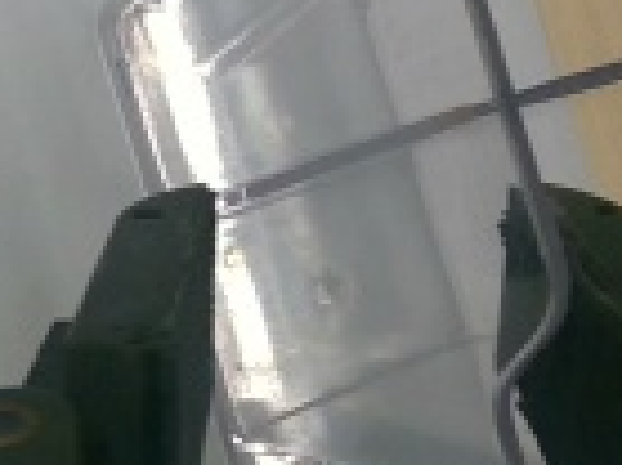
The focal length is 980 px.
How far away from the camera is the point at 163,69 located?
17.9cm

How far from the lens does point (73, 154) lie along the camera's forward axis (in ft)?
0.565

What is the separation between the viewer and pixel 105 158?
0.575 feet

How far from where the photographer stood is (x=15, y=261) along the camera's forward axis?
166 mm
